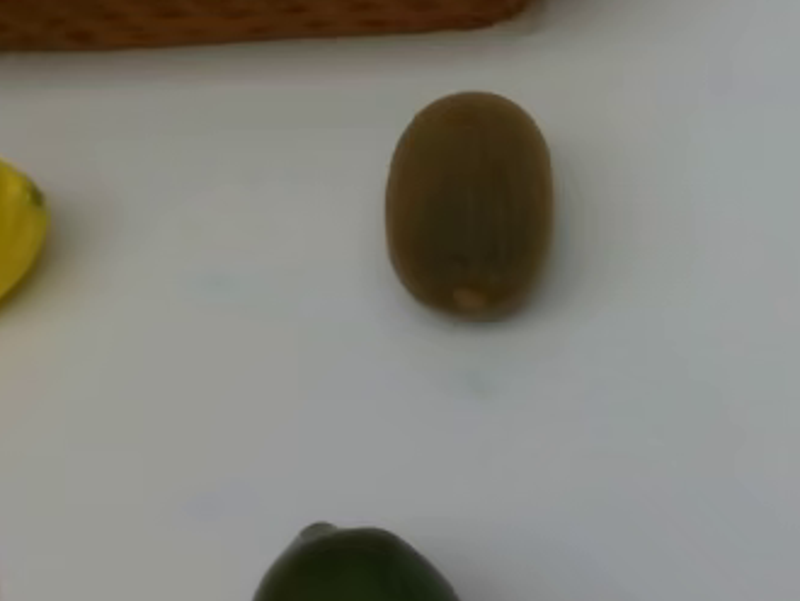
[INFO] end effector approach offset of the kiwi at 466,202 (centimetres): 30.3
